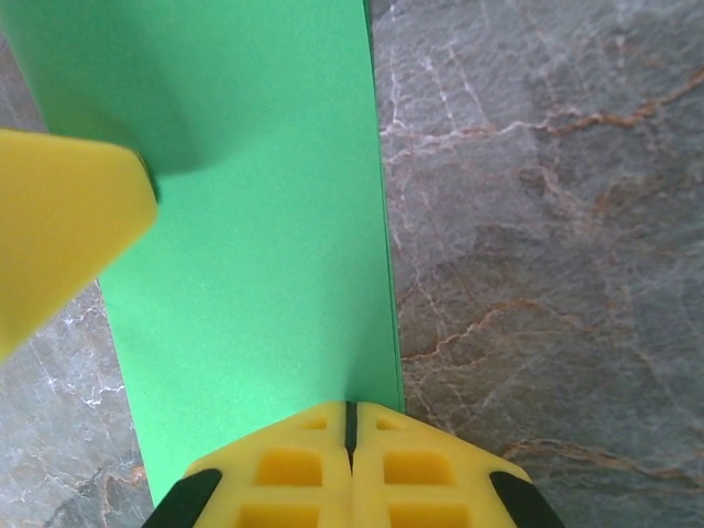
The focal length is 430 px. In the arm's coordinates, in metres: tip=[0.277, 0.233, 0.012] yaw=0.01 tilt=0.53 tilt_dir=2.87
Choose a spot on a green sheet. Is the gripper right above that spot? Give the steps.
Green sheet: pixel (250, 308)
Spot straight below the gripper: (358, 422)
Gap right in the image: about -0.027 m
Gap up in the image: about 0.021 m
Image right, in the arm's axes = (cos(yaw), sin(yaw)) = (cos(0.01), sin(0.01)) = (1.000, 0.010)
Image up, in the arm's axes = (-sin(yaw), cos(yaw)) = (-0.010, 1.000)
Move = gap right * image right + gap up * image up = -0.027 * (1.000, 0.010) + 0.021 * (-0.010, 1.000) = (-0.027, 0.021) m
Goal = tip + move = (0.277, 0.233) + (-0.027, 0.021) = (0.250, 0.254) m
Length of the move = sqrt((-0.027)^2 + 0.021^2) = 0.034 m
Lined up (within 0.02 m)? 0.034 >= 0.02, so no
